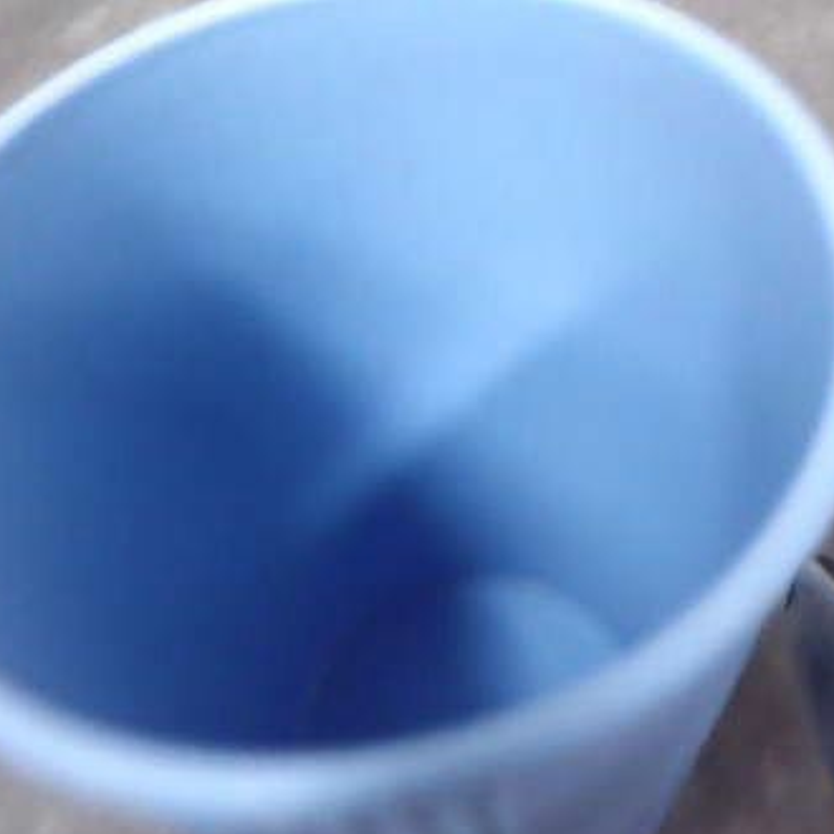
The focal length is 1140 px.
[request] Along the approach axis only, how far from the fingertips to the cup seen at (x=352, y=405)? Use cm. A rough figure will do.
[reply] 2
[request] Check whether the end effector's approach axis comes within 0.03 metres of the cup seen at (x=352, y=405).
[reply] yes
